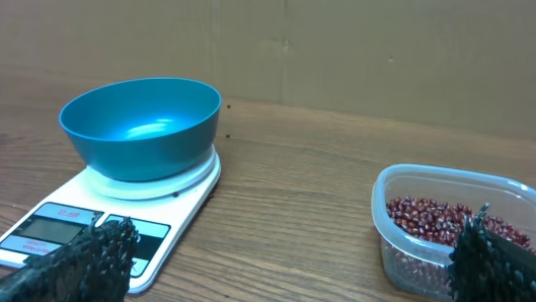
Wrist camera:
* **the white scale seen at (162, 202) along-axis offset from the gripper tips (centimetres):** 20.0
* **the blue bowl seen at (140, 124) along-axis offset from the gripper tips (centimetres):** 32.1
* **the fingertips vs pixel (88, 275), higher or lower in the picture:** higher
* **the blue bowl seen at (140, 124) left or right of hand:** left
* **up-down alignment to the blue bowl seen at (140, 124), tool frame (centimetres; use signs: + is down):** 11.8
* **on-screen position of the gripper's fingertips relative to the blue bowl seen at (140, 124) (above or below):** below
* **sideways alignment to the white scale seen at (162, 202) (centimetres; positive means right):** -14.2
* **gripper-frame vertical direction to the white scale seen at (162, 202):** down
